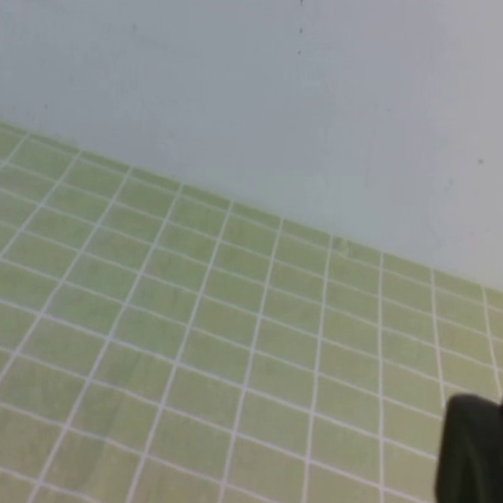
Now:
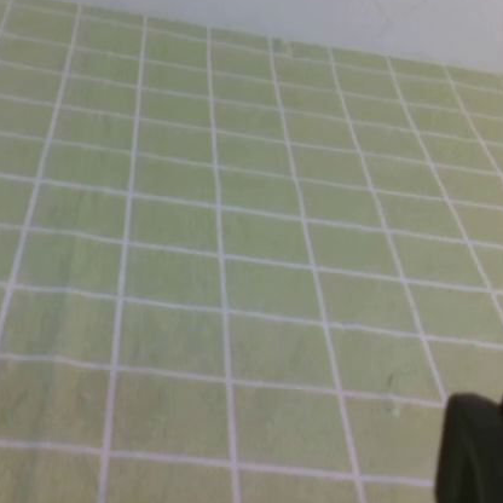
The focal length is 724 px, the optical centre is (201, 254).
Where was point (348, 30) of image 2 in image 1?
[401, 242]
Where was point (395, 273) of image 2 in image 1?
[377, 477]
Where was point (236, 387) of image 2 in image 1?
out of view
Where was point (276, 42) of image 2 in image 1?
[336, 241]
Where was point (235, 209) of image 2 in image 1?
[258, 391]
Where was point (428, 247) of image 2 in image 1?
[414, 458]
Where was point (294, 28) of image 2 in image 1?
[354, 232]
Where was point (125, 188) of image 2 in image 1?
[175, 355]
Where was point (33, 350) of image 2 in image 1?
[71, 481]
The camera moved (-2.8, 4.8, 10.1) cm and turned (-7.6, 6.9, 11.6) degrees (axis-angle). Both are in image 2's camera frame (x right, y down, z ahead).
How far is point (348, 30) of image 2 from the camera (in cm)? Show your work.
In image 1: (401, 242)
Lens distortion: small
Corrected for the turn = (401, 242) rotated by (7.6, -6.9, -11.6) degrees = (296, 116)
Disparity in y = 116 - 30 = 86 px
Pixels from centre = 116 - 254 = -138 px
Depth = (focal length * move down - pixels from centre * move ahead) / disparity = (724 * 4.8 - (-138) * 10.1) / 86 = (3475.2 - (-1393.8)) / 86 = 4869 / 86 = 56.6 cm
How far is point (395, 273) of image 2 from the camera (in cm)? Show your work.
In image 1: (377, 477)
Lens distortion: small
Corrected for the turn = (377, 477) rotated by (7.6, -6.9, -11.6) degrees = (313, 343)
Disparity in x = 313 - 395 = -82 px
Pixels from centre = 313 - 201 = 112 px
Depth = (focal length * move right - pixels from centre * move ahead) / disparity = (724 * (-2.8) - 112 * 10.1) / (-82) = (-2027.2 - 1131.2) / (-82) = -3158.4 / (-82) = 38.5 cm
